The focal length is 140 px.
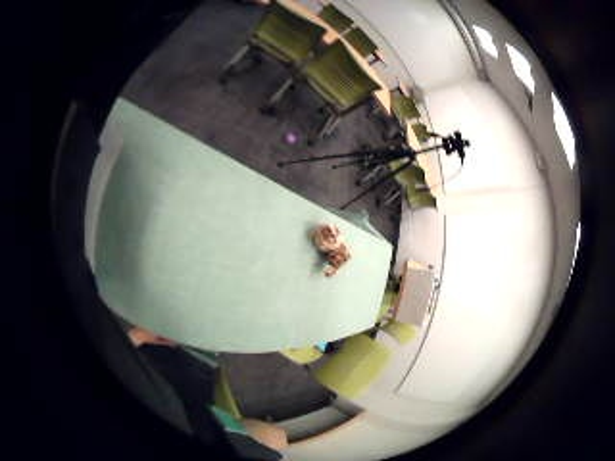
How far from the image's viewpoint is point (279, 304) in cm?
34.5

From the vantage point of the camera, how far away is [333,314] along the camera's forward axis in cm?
46.0

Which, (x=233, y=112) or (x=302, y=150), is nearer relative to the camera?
(x=233, y=112)

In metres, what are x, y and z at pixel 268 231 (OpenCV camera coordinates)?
(-0.105, 0.023, 0.335)

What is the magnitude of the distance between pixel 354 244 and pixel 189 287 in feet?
1.68

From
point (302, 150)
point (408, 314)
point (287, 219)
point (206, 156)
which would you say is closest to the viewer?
point (206, 156)

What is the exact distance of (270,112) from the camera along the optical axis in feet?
3.38

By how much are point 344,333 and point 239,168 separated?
0.69m

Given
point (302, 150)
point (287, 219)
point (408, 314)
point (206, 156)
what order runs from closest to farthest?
point (206, 156), point (287, 219), point (408, 314), point (302, 150)

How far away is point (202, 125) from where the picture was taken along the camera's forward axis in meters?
0.76

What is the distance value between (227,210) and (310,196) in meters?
1.04

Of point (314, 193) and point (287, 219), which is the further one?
point (314, 193)

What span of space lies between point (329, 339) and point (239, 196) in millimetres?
567

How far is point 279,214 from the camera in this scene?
354mm

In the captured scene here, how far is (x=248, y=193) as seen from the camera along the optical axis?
1.012 ft

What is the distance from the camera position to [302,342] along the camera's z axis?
1.242 ft

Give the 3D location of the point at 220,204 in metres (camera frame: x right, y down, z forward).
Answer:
(-0.193, -0.036, 0.271)

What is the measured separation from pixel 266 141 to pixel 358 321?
1343 millimetres

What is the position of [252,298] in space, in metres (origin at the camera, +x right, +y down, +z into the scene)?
(-0.141, 0.183, 0.304)

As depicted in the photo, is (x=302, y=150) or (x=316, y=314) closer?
(x=316, y=314)

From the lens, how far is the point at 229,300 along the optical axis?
27.1 centimetres

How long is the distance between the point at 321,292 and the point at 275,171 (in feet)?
3.19

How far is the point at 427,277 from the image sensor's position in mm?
808
